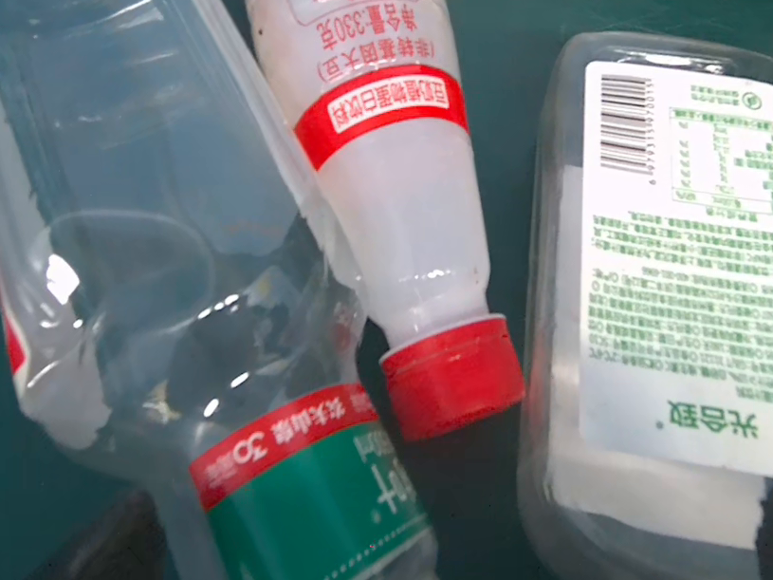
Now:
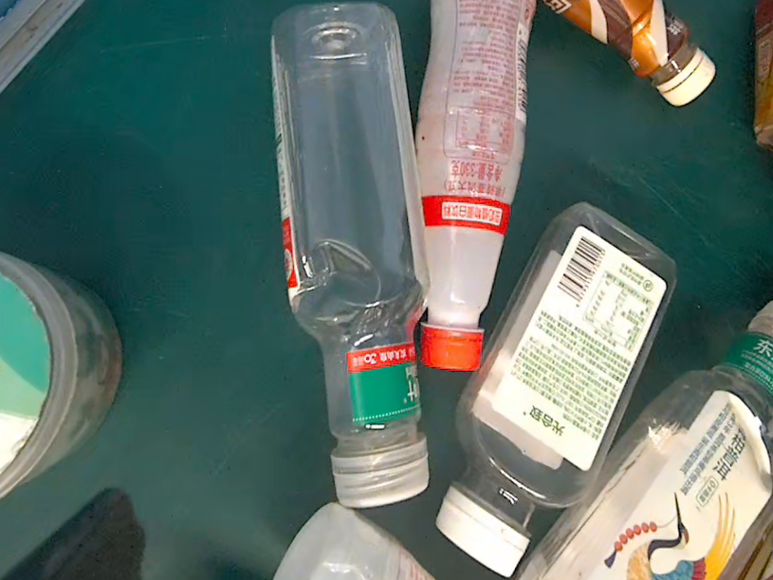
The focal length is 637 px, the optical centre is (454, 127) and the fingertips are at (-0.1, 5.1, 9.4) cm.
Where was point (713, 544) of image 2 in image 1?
out of view
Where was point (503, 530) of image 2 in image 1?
out of view
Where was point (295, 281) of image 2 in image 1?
[23, 355]
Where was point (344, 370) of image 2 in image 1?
[204, 507]
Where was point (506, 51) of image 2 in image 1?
out of view
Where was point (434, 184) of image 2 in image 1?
[304, 86]
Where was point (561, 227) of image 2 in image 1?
[562, 78]
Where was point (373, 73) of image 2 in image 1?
out of view
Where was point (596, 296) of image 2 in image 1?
[676, 154]
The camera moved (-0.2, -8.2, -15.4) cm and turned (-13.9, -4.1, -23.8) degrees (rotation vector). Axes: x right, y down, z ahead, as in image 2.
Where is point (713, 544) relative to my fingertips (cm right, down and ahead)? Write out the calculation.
Same point in image 1: out of view, so can't triangulate
Depth ≈ 26.5 cm
Right of the camera ≈ 10.8 cm
Down from the camera ≈ 16.1 cm
From the fingertips = (right, down, depth) - fingertips = (10.8, 16.1, 26.5) - (-0.1, 5.1, 9.4) = (10.9, 11.0, 17.1) cm
Is that point where the fingertips would close? no
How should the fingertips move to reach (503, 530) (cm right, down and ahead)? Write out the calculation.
Same point in image 1: out of view, so can't triangulate
Depth ≈ 26.8 cm
Right of the camera ≈ 2.1 cm
Down from the camera ≈ 15.7 cm
From the fingertips = (right, down, depth) - fingertips = (2.1, 15.7, 26.8) - (-0.1, 5.1, 9.4) = (2.2, 10.6, 17.4) cm
Is that point where the fingertips would close? no
